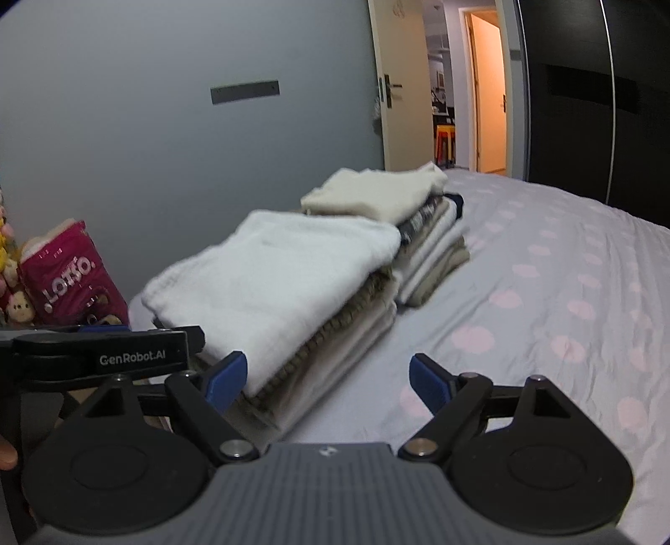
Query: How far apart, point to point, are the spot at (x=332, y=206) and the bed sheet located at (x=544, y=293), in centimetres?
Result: 51.7 centimetres.
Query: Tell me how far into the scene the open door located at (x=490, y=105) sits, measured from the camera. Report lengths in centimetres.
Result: 334.3 centimetres.
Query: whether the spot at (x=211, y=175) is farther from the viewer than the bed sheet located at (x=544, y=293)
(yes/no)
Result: Yes.
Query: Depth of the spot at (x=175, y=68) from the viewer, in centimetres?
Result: 113.4 centimetres.
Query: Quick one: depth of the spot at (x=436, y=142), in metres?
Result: 4.059 metres.
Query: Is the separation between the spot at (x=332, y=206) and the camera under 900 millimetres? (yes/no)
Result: Yes.
